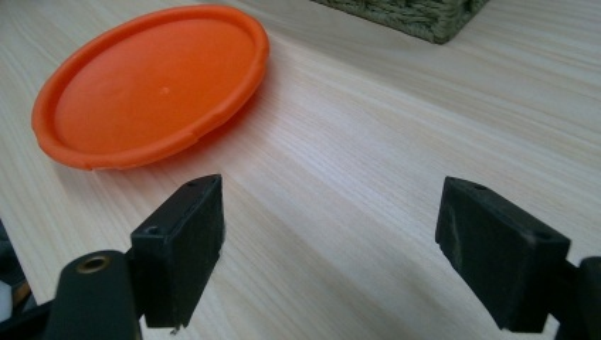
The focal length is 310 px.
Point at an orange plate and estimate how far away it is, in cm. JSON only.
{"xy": [163, 77], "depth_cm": 21.2}
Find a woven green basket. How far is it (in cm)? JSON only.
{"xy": [431, 19], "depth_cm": 17.7}
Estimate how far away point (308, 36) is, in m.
0.215
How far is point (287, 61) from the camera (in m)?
0.206
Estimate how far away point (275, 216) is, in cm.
15.0
